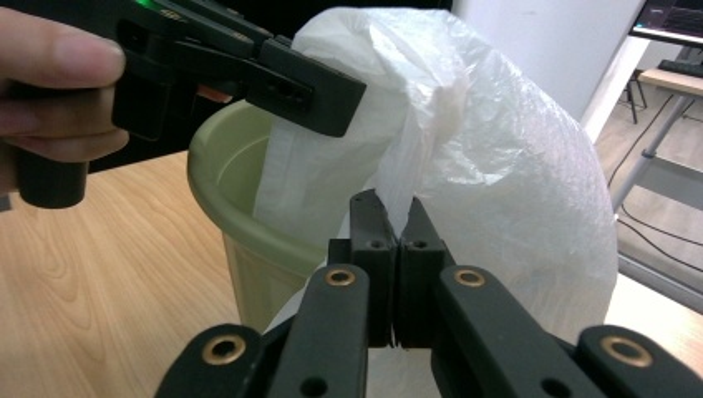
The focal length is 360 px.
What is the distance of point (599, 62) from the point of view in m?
1.432

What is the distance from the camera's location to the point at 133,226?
0.418m

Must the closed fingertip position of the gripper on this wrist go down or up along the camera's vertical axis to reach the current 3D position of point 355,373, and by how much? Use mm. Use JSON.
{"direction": "down", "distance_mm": 17}

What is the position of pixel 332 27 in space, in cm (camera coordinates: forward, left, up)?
(13.6, 0.7, 6.5)

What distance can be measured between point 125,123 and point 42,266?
321 millimetres

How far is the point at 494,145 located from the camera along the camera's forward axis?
0.431ft

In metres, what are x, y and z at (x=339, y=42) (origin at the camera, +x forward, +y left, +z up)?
(0.130, 0.004, 0.056)

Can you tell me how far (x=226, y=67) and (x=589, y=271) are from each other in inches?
6.14

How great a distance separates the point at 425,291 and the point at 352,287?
2.0 centimetres

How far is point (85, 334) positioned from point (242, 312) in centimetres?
18.7

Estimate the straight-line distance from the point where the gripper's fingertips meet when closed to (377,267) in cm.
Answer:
3.5

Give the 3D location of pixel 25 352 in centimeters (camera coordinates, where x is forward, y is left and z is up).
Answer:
(28.3, 25.6, -12.1)

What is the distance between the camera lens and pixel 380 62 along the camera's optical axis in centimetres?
12.4

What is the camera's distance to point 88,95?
5.49 inches

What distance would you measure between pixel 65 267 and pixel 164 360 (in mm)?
160

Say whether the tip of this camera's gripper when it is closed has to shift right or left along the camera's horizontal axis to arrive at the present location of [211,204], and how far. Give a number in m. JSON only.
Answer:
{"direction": "left", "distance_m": 0.067}

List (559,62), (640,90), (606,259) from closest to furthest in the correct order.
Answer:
(606,259), (559,62), (640,90)

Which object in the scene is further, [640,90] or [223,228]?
[640,90]

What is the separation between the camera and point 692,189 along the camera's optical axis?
1.442 m

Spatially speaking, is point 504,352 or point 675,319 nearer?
point 504,352

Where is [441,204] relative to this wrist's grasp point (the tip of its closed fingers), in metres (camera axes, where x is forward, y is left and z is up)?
(0.008, -0.022, 0.004)

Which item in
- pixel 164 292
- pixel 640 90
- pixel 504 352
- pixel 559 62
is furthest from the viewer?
pixel 640 90

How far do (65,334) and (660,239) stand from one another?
2.210 meters

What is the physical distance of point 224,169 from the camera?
232 mm

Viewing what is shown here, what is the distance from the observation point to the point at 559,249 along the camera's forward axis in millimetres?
132

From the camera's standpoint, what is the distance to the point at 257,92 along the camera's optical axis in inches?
5.34

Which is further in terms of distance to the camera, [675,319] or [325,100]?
[675,319]
